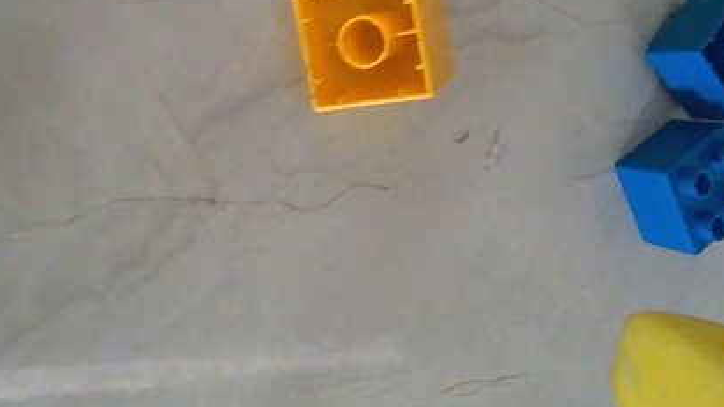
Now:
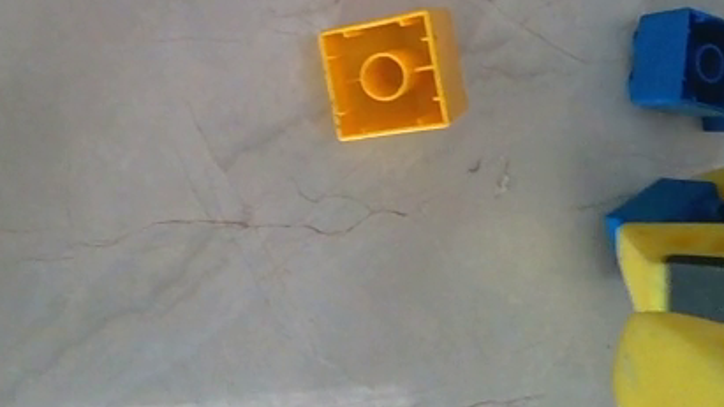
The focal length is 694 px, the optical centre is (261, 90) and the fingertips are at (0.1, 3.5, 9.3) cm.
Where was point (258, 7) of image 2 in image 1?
out of view
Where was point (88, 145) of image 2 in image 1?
[39, 118]
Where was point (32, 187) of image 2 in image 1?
out of view
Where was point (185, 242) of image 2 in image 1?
[147, 220]
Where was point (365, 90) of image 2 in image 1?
[343, 57]
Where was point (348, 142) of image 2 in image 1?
[324, 112]
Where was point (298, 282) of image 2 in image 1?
[271, 262]
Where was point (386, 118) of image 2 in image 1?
[366, 87]
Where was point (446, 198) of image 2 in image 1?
[431, 170]
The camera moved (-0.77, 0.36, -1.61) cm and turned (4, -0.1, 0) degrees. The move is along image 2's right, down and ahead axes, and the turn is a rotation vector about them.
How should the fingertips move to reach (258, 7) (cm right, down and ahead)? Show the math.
In image 1: out of view, so can't triangulate
Depth by eye ≈ 19.7 cm
Right of the camera = (x - centre x) · depth / focal length = (258 - 261) · 19.7 / 694 = -0.1 cm
Down from the camera = (y - centre y) · depth / focal length = (7 - 90) · 19.7 / 694 = -2.4 cm
Offset = (right, down, depth) - fingertips = (-0.1, -2.4, 19.7) - (0.1, 3.5, 9.3) = (-0.2, -5.9, 10.4) cm
Between the fingers? no
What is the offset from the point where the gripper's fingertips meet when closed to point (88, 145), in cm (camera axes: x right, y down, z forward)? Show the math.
In image 1: (39, 118)
Lens distortion: small
Corrected for the turn = (39, 118) rotated by (-4, 0.1, 0) degrees = (39, 167)
Disparity in x = 39 - 88 = -49 px
Pixels from centre = 39 - 261 = -222 px
Depth = (focal length · move right - pixels from centre · move ahead) / disparity = (694 · (-0.77) - (-222) · (-1.61)) / (-49) = (-534.38 - 357.42) / (-49) = -891.8 / (-49) = 18.2 cm
Right of the camera = (x - centre x) · depth / focal length = (88 - 261) · 18.2 / 694 = -4.5 cm
Down from the camera = (y - centre y) · depth / focal length = (145 - 90) · 18.2 / 694 = 1.4 cm
Offset = (right, down, depth) - fingertips = (-4.5, 1.4, 18.2) - (0.1, 3.5, 9.3) = (-4.6, -2.1, 8.9) cm
Between the fingers? no
